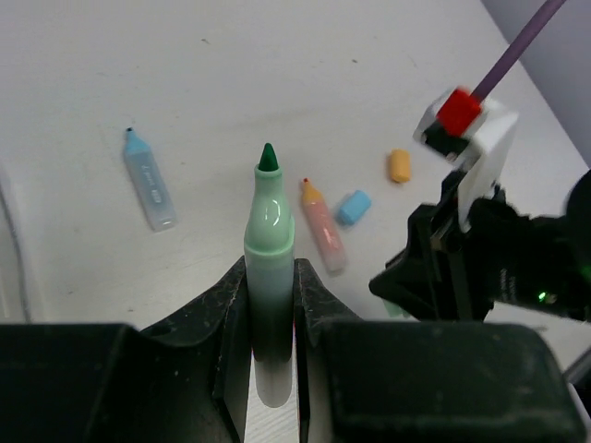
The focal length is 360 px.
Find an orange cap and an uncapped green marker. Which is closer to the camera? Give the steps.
Orange cap: pixel (399, 165), depth ≈ 44.1 cm
Uncapped green marker: pixel (269, 222), depth ≈ 9.7 cm
Depths: 9.7 < 44.1
Closer to the camera: uncapped green marker
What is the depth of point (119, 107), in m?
0.353
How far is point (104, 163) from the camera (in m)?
0.329
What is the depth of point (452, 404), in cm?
3.0
